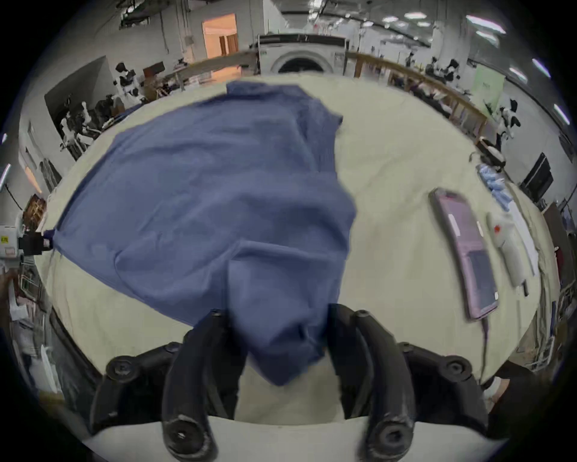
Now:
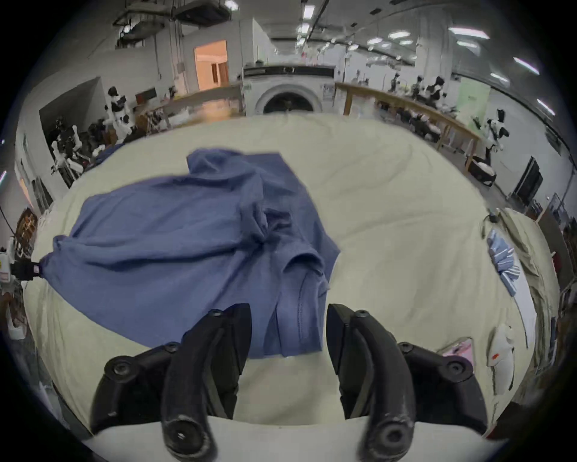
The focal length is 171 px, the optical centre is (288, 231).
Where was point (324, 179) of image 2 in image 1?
[332, 100]
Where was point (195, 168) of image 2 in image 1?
[233, 89]
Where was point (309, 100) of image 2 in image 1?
[321, 66]
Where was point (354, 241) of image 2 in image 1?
[354, 123]
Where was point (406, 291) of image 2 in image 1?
[396, 151]
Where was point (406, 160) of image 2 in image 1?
[402, 104]
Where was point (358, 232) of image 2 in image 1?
[357, 121]
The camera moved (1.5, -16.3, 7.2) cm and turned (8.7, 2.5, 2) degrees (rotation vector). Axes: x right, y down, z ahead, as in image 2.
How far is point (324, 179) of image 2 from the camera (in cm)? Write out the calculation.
In image 1: (332, 100)
Lens distortion: too large to triangulate
Depth ≈ 28.6 cm
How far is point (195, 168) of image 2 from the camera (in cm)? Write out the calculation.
In image 1: (233, 89)
Lens distortion: too large to triangulate
Depth ≈ 25.9 cm
